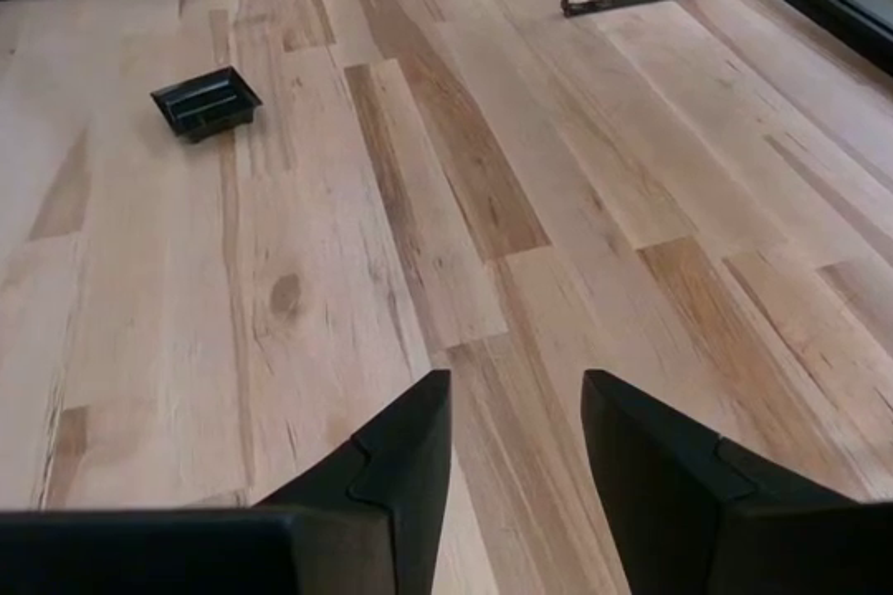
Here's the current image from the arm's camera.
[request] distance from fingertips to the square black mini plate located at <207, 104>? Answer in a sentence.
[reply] The square black mini plate located at <207, 104> is located 373 millimeters from the end effector's fingertips.
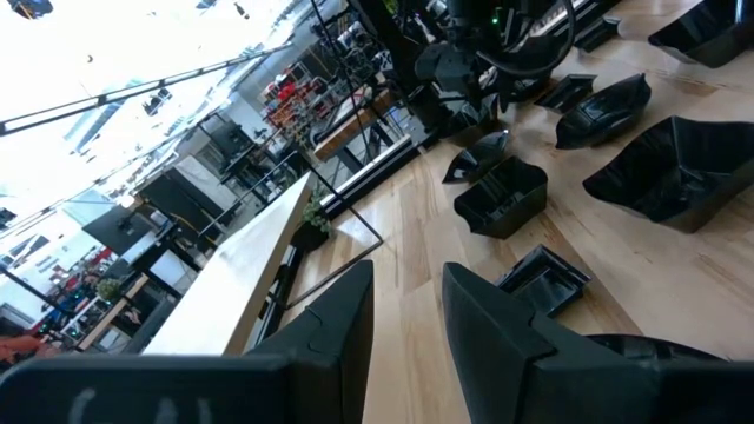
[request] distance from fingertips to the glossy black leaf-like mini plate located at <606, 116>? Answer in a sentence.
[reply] The glossy black leaf-like mini plate located at <606, 116> is located 398 millimeters from the end effector's fingertips.
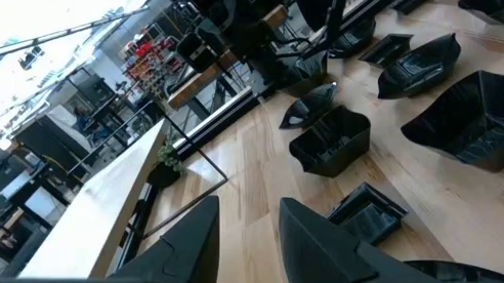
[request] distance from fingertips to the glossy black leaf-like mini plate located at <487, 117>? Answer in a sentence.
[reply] The glossy black leaf-like mini plate located at <487, 117> is located 308 millimeters from the end effector's fingertips.
